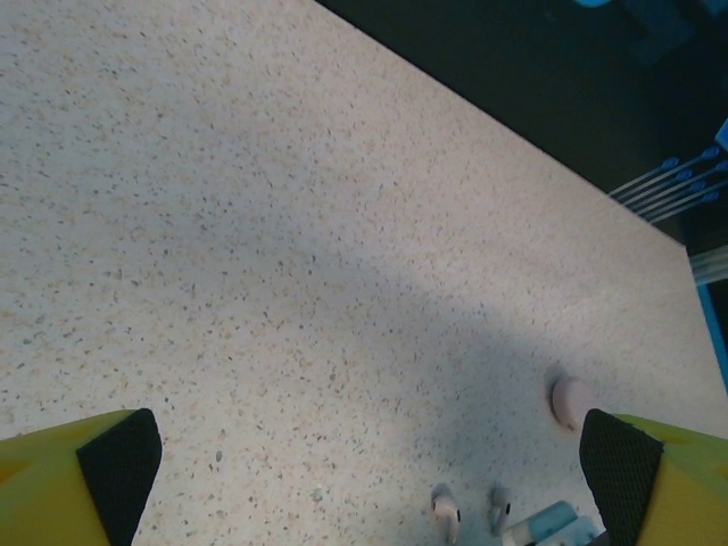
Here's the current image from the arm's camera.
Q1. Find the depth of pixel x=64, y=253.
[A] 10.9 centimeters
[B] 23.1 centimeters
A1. B

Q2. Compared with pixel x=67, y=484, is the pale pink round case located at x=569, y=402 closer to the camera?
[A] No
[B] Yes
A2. A

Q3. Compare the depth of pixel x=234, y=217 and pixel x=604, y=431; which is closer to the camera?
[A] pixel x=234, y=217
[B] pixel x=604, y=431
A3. B

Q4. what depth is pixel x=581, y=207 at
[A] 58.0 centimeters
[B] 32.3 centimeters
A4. A

